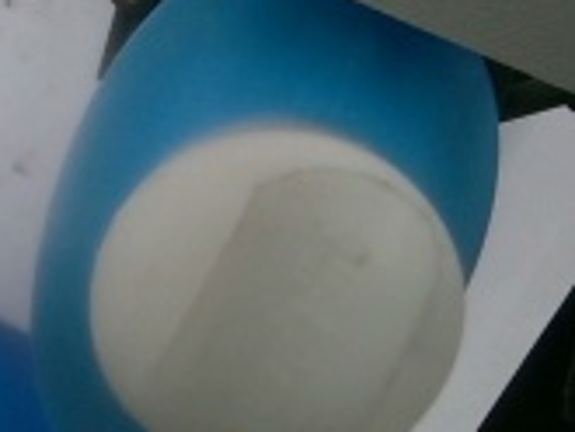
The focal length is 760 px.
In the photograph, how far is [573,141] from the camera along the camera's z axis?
37.0 centimetres

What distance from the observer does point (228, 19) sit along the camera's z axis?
88 mm

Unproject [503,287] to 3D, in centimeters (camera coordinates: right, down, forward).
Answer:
(10.0, 3.4, 38.3)

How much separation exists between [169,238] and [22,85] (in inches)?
12.27

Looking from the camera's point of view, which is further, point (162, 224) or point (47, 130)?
point (47, 130)

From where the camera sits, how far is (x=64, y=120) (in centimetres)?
34.4

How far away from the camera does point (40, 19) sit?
1.093 ft

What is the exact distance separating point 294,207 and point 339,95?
2.7cm

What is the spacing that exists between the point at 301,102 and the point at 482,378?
1.119 ft

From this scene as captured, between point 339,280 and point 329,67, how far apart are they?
0.028 meters

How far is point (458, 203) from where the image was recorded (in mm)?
77

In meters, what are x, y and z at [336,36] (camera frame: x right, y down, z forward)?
(0.004, -0.017, 0.073)

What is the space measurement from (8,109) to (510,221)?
9.47 inches

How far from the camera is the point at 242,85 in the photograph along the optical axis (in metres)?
0.082

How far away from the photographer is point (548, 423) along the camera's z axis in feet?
1.617

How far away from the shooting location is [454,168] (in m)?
0.076

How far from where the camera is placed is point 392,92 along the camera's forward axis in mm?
73

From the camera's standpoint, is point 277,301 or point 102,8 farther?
point 102,8

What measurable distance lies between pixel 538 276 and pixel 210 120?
1.083 ft

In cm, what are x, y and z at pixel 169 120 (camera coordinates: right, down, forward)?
(-1.3, -1.1, 8.3)
